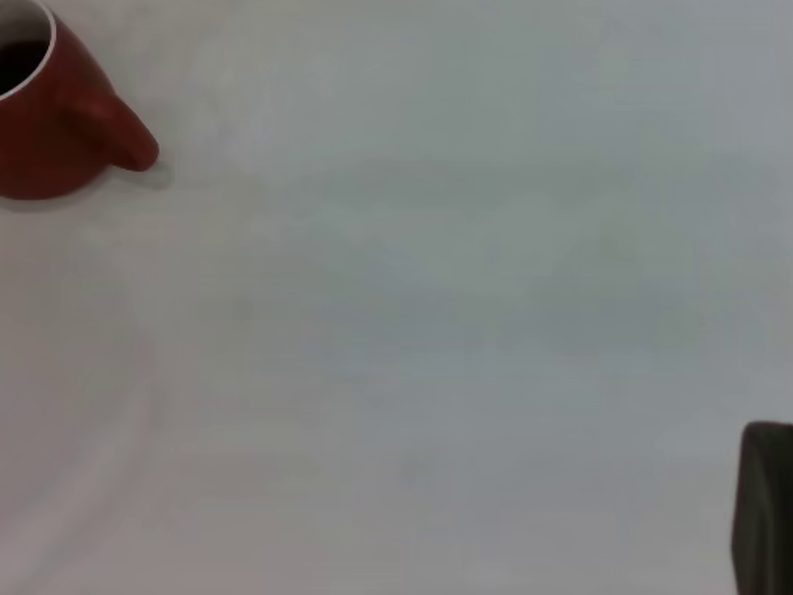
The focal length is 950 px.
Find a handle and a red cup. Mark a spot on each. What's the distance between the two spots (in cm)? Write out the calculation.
Handle: pixel (96, 111), depth ≈ 49.1 cm
Red cup: pixel (67, 127), depth ≈ 49.7 cm
Offset across the image ≈ 1.9 cm
Depth offset = 49.7 − 49.1 = 0.6 cm
Total distance = √(offset across the image² + depth offset²) = √(1.9² + 0.6²) = 2.0 cm
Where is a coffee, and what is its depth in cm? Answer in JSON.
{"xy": [22, 57], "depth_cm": 51.6}
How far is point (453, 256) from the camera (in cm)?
53.4
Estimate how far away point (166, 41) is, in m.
0.61
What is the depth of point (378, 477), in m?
0.47
